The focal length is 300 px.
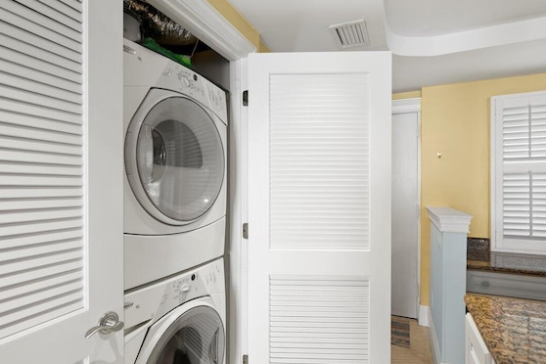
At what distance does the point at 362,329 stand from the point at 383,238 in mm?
510

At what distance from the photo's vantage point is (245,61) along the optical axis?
68.6 inches

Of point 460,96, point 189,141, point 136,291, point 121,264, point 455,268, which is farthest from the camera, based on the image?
point 460,96

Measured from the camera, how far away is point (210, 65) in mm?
1936

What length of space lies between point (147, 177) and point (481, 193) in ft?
9.61

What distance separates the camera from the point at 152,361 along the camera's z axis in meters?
1.15

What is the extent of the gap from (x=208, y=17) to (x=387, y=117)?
1.00 m

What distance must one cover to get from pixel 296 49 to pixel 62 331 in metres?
2.00

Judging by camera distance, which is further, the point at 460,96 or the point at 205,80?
the point at 460,96

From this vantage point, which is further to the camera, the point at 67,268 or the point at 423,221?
the point at 423,221

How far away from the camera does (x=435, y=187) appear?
9.60 ft

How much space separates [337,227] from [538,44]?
2017 mm

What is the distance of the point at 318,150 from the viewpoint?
1601mm

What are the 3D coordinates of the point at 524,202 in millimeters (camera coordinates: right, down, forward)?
(2230, 178, 2539)

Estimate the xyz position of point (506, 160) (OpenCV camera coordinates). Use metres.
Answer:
(2.12, -0.19, 2.63)

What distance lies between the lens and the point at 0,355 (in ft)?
2.06

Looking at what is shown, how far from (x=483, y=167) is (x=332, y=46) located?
1.91m

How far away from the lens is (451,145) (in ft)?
9.43

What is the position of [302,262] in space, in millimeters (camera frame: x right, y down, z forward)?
(163, 438, 1597)

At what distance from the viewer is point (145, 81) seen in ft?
3.80

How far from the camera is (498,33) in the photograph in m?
2.08

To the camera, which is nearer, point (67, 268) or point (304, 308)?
point (67, 268)

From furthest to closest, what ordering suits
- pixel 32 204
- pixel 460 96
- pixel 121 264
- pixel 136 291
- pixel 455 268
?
pixel 460 96 → pixel 455 268 → pixel 136 291 → pixel 121 264 → pixel 32 204
